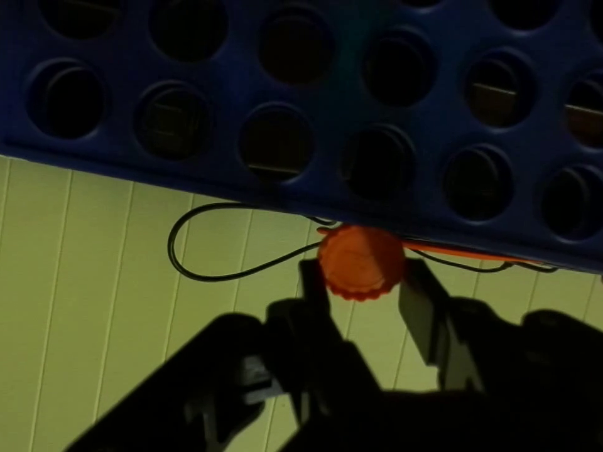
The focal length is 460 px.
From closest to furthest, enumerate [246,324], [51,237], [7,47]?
[246,324] → [7,47] → [51,237]

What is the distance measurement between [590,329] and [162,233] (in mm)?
579

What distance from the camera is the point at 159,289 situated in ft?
2.116

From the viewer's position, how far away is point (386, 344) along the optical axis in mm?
661

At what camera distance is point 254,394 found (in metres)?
0.120

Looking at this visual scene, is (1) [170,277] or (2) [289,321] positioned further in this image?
(1) [170,277]

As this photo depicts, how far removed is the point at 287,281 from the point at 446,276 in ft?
0.722

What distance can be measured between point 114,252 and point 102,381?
19.4 centimetres

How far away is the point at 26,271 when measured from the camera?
632 millimetres

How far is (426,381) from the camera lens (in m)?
0.672

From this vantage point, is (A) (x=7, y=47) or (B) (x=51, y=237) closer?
(A) (x=7, y=47)

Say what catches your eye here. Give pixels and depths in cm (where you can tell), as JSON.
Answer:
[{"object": "orange disc", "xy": [360, 260], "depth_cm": 15.5}, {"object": "blue board", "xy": [332, 109]}]

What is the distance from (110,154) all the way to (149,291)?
0.534 meters

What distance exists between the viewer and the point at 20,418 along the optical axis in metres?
0.661

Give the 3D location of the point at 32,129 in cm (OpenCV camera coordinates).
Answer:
(-8.5, -3.1, 14.3)

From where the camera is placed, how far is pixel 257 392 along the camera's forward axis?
0.393 ft

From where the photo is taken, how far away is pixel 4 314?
0.638 meters

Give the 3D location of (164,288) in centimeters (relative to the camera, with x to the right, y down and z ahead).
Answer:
(-19.4, 8.9, 64.5)
